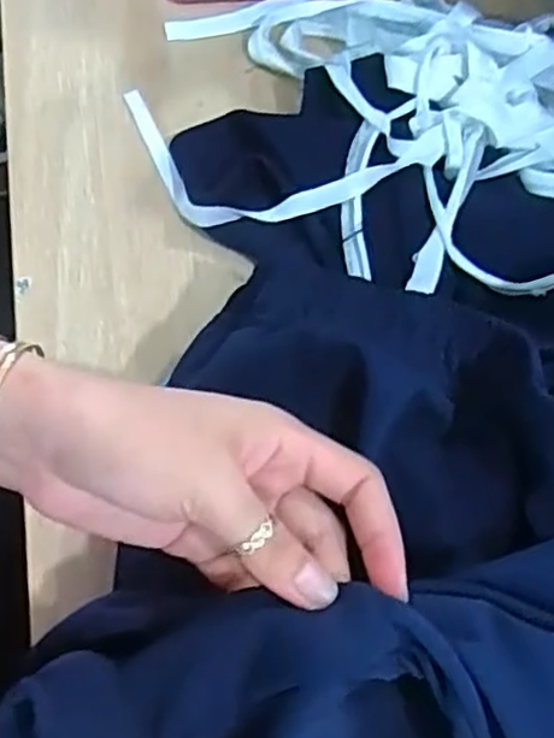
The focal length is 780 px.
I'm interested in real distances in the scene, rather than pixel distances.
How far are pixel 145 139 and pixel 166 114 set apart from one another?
2.4cm

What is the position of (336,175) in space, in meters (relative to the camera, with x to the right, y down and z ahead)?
(0.033, -0.109, 0.425)

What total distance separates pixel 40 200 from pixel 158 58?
0.12 meters

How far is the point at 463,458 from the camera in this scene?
0.33 meters

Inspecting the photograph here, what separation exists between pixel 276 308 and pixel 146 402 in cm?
10.1

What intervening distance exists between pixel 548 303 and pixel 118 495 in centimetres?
27.3

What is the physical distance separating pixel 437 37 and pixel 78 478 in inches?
13.10

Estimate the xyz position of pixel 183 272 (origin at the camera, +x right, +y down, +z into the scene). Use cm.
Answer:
(-5.3, -5.5, 43.8)

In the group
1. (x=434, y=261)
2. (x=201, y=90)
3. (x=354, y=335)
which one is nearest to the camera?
(x=354, y=335)

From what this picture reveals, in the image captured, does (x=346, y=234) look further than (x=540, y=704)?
Yes

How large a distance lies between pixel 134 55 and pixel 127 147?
6.9 cm

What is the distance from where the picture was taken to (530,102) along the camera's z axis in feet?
1.45

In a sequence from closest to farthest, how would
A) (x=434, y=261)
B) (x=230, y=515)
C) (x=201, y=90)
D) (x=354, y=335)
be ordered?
(x=230, y=515) → (x=354, y=335) → (x=434, y=261) → (x=201, y=90)

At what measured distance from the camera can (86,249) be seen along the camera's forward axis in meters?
0.44

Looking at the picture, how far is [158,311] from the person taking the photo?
1.393 ft

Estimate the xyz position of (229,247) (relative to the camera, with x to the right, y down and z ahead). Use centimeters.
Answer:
(-2.7, -7.0, 44.0)

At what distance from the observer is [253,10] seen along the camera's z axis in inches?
20.04

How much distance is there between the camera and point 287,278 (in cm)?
34.8

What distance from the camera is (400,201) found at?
0.43 metres

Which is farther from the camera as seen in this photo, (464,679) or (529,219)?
(529,219)

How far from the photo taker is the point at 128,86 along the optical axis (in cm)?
48.5

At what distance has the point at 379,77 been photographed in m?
0.46

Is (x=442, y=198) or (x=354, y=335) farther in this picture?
(x=442, y=198)
